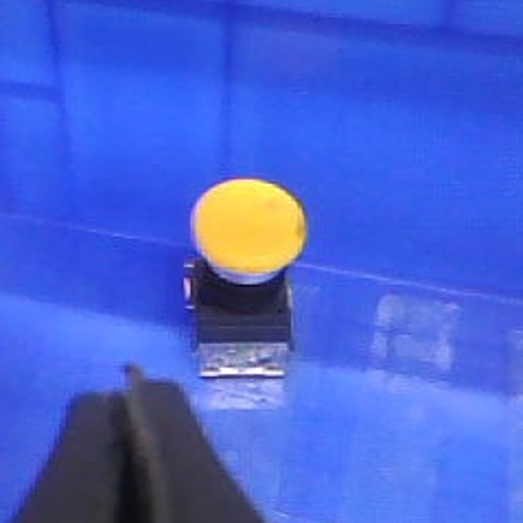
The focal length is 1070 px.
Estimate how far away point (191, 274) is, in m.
0.37
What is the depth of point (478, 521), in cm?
34.8
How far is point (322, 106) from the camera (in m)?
0.36
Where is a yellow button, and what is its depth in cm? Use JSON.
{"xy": [248, 222], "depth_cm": 34.4}
